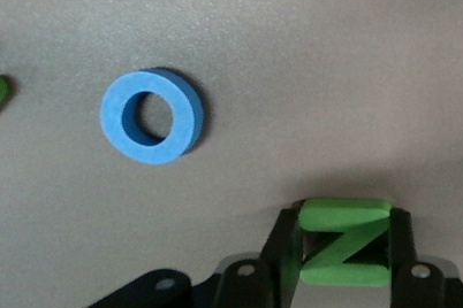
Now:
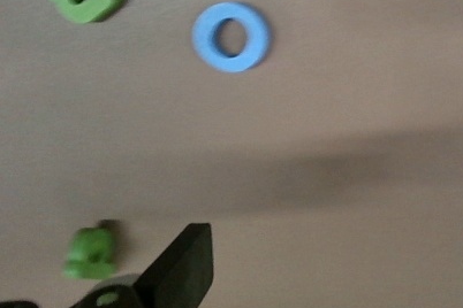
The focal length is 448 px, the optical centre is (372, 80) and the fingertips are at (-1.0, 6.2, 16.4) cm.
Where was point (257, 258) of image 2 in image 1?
out of view
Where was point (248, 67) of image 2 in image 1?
[180, 153]
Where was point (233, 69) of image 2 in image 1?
[161, 159]
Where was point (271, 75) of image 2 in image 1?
[211, 159]
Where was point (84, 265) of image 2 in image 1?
out of view
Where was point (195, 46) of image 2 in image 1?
[107, 136]
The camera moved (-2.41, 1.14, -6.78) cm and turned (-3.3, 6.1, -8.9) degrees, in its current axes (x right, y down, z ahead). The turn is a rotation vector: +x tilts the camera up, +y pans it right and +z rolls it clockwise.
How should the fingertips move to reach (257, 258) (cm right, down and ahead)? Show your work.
In image 1: out of view, so can't triangulate
Depth ≈ 23.8 cm
Right of the camera = (x - centre x) × depth / focal length = (257 - 372) × 23.8 / 448 = -6.1 cm
Down from the camera = (y - centre y) × depth / focal length = (258 - 80) × 23.8 / 448 = 9.5 cm
From the fingertips = (right, down, depth) - fingertips = (-6.1, 9.5, 23.8) - (-1.0, 6.2, 16.4) = (-5.1, 3.3, 7.4) cm
Would closing now pinch that exact spot? no
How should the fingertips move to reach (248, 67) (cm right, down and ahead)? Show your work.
In image 1: (180, 153)
Lens distortion: small
Without the rotation = (180, 153) rotated by (3.3, -6.1, 8.9) degrees = (115, 94)
Parallax in x = 115 - 248 = -133 px
Pixels from centre = 115 - 372 = -257 px
Depth = (focal length × move right - pixels from centre × move ahead) / parallax = (448 × (-2.41) - (-257) × (-6.78)) / (-133) = (-1079.68 - 1742.46) / (-133) = -2822.14 / (-133) = 21.2 cm
Right of the camera = (x - centre x) × depth / focal length = (248 - 372) × 21.2 / 448 = -5.9 cm
Down from the camera = (y - centre y) × depth / focal length = (67 - 80) × 21.2 / 448 = -0.6 cm
From the fingertips = (right, down, depth) - fingertips = (-5.9, -0.6, 21.2) - (-1.0, 6.2, 16.4) = (-4.9, -6.8, 4.8) cm
Would closing now pinch that exact spot? no
